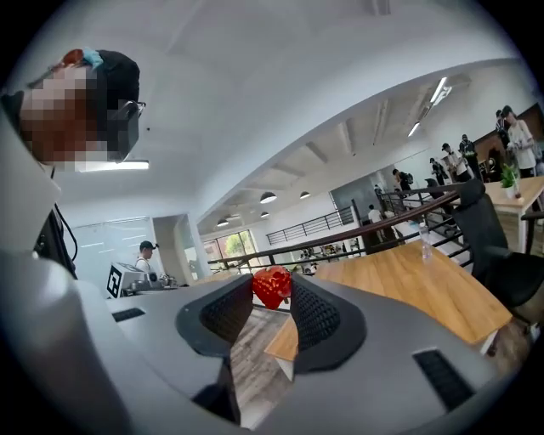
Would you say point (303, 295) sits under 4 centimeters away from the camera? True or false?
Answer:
false
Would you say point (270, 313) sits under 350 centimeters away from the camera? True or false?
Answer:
true
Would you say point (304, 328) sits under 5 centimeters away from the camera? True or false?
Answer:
false
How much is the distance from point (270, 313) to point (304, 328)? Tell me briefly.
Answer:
193.8 centimeters
